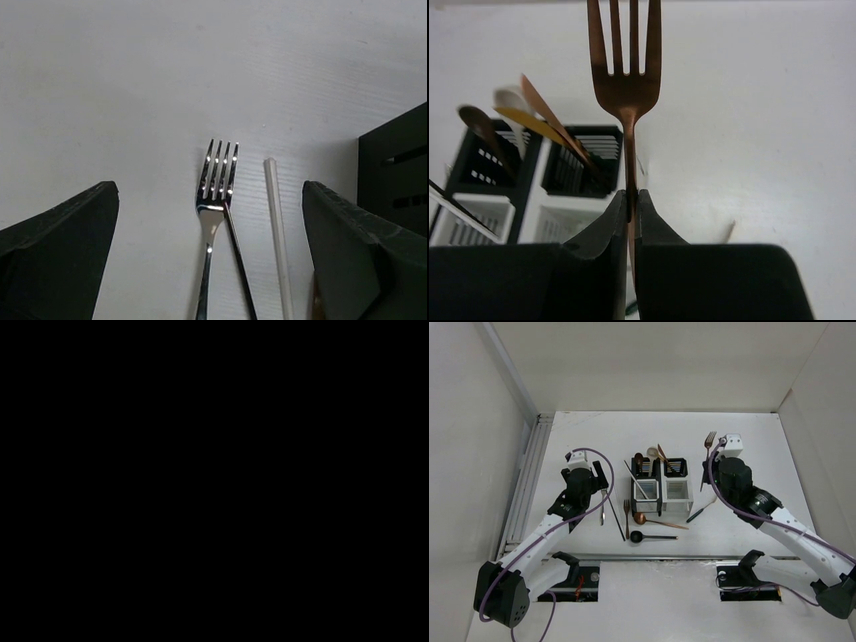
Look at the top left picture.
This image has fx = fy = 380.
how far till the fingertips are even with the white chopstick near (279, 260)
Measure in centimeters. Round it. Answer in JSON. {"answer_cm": 3}
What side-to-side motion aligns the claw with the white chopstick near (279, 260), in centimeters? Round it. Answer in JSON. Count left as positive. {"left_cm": -5}
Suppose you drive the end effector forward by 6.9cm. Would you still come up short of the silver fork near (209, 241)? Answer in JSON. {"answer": false}
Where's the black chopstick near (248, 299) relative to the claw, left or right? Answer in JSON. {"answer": "right"}
